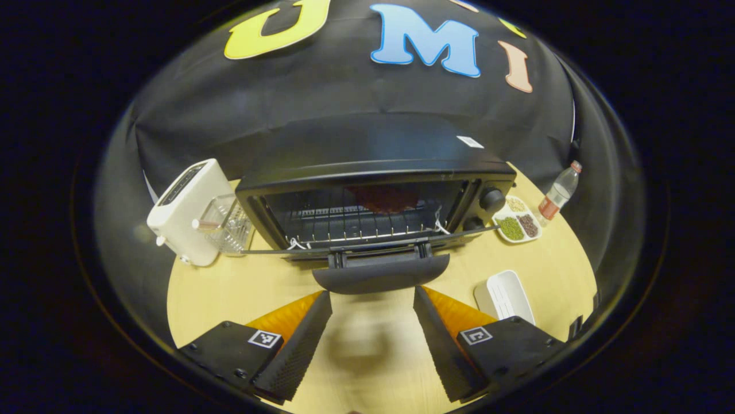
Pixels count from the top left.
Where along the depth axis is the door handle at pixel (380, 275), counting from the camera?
13.3 cm.

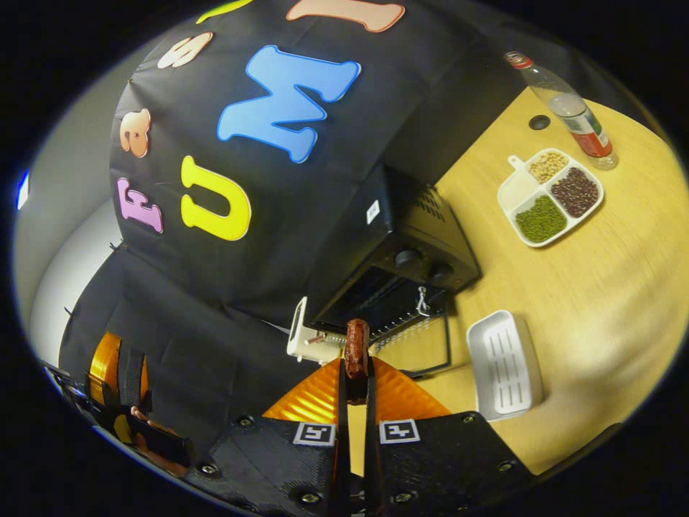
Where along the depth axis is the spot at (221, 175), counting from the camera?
54.8 cm.

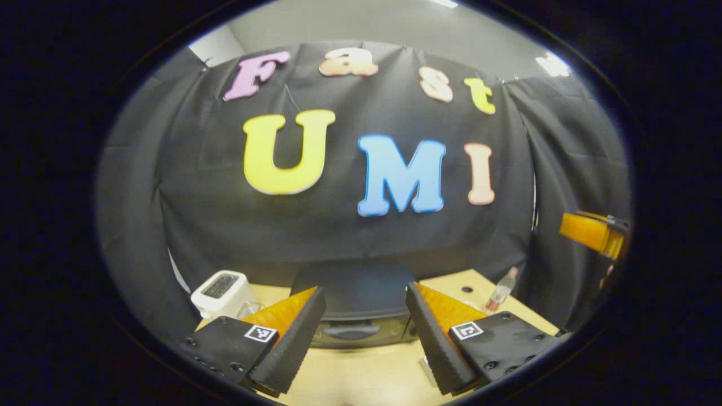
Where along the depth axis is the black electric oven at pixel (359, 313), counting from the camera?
30.9 cm.

